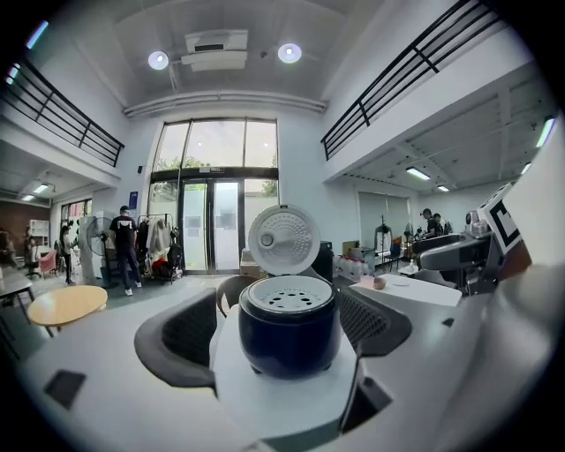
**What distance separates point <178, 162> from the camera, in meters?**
approximately 3.245 meters

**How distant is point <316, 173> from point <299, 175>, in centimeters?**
approximately 54.6 centimeters

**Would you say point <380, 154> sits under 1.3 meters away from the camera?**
nope

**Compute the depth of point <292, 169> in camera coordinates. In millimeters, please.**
approximately 3700 millimeters

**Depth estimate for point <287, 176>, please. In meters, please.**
approximately 3.660 meters

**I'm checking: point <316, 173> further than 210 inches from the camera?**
nope

